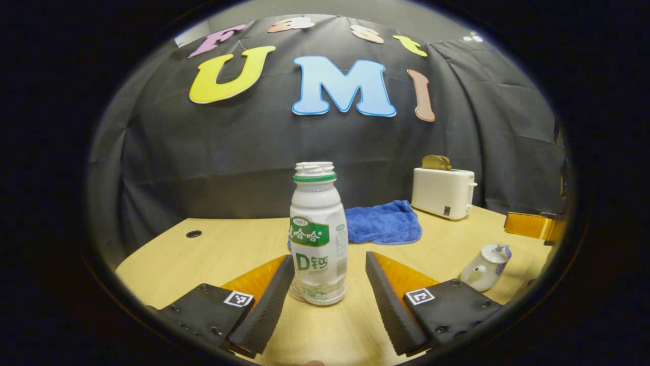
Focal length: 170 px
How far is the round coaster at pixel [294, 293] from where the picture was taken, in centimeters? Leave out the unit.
18.7
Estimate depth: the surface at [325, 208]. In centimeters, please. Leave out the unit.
14.4
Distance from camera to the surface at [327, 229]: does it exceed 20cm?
no
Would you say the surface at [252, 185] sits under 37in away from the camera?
yes
